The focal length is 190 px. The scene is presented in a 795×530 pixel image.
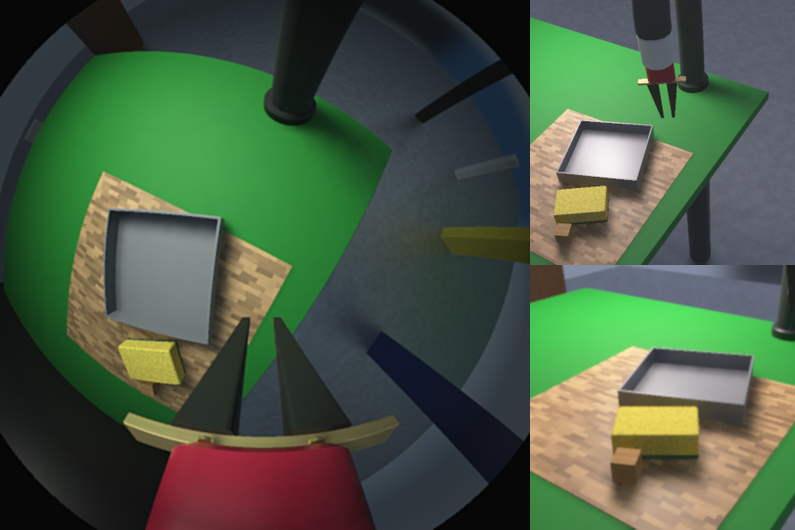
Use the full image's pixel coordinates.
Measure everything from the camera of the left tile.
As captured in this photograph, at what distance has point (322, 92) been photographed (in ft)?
3.554

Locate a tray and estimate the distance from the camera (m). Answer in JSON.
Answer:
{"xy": [161, 271], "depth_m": 0.280}

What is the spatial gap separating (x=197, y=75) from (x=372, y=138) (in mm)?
368

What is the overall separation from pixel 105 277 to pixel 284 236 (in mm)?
302

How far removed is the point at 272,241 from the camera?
28.9cm

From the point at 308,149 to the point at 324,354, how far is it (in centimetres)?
141.9

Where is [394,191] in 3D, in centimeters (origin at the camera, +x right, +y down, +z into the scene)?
(100.5, -57.1, 121.1)

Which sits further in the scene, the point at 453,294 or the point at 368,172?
the point at 453,294

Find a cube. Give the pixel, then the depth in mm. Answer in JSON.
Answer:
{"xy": [150, 387], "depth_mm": 276}

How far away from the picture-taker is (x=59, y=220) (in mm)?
255

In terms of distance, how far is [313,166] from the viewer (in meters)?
0.278

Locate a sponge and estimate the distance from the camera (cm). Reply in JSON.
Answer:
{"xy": [152, 360], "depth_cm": 26.1}

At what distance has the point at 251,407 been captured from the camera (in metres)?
1.363

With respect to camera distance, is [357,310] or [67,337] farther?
[357,310]

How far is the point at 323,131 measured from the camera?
10.65 inches

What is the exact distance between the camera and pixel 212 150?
10.47 inches

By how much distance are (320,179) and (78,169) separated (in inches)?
19.53

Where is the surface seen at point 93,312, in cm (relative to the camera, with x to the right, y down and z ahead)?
(-35.1, 9.8, 28.3)

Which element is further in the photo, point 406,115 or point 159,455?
point 406,115

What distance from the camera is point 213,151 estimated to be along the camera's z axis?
0.266 metres
